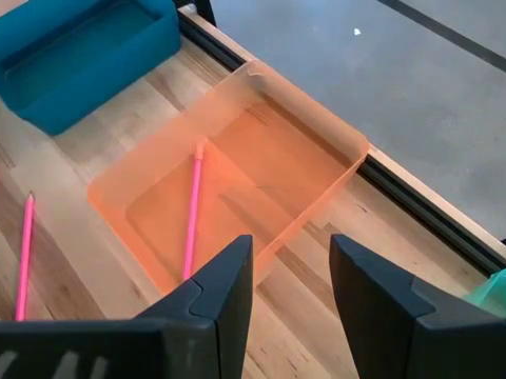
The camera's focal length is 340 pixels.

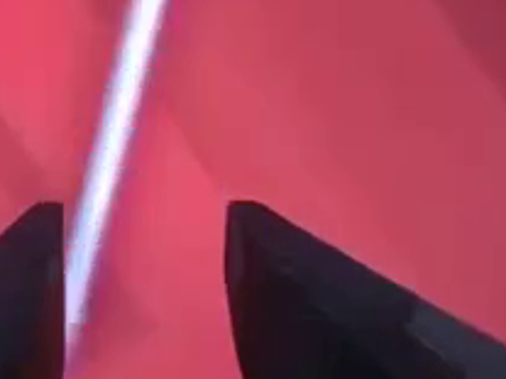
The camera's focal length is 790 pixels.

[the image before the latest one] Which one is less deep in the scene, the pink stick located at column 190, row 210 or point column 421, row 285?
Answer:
Comparing how far the pink stick located at column 190, row 210 and point column 421, row 285 are from the camera, the nearer is point column 421, row 285.
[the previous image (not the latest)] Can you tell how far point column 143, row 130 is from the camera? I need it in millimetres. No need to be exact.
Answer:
The camera is separated from point column 143, row 130 by 476 mm.
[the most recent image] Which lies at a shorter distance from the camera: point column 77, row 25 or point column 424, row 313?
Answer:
Of point column 77, row 25 and point column 424, row 313, the lower depth value goes to point column 424, row 313.
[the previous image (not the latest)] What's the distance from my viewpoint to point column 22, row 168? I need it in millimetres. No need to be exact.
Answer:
The scene depth at point column 22, row 168 is 467 mm.
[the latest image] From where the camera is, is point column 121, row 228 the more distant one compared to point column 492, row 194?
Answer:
yes
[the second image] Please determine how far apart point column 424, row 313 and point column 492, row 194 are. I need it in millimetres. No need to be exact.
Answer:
distance from point column 424, row 313 to point column 492, row 194 is roughly 64 mm
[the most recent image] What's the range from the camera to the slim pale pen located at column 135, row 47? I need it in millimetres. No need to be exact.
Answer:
From where the picture was taken, the slim pale pen located at column 135, row 47 is about 145 mm away.
